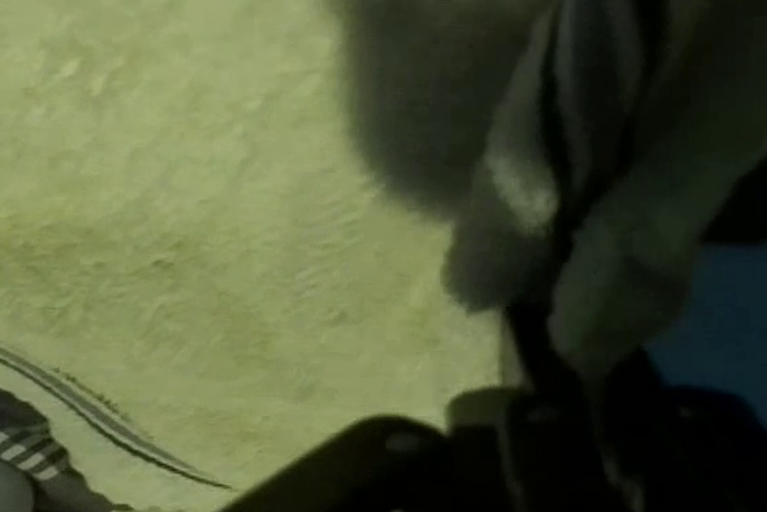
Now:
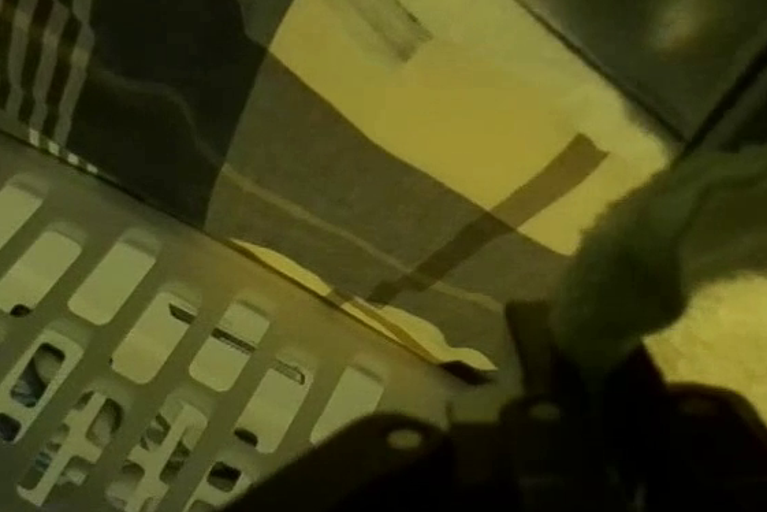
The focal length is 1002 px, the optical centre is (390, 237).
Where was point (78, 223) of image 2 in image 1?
out of view
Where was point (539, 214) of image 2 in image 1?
out of view
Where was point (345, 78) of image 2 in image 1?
out of view
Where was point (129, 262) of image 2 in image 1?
out of view
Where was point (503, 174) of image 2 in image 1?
out of view
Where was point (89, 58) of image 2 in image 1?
out of view
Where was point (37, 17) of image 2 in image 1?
out of view
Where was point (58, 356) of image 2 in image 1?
out of view
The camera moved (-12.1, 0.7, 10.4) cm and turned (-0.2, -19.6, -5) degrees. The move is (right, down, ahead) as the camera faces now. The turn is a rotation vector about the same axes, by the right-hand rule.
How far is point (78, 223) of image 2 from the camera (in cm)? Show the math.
Same point in image 1: out of view, so can't triangulate
Depth by eye ≈ 50.1 cm
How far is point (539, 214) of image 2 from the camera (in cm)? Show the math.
Same point in image 1: out of view, so can't triangulate
Depth by eye ≈ 27.0 cm
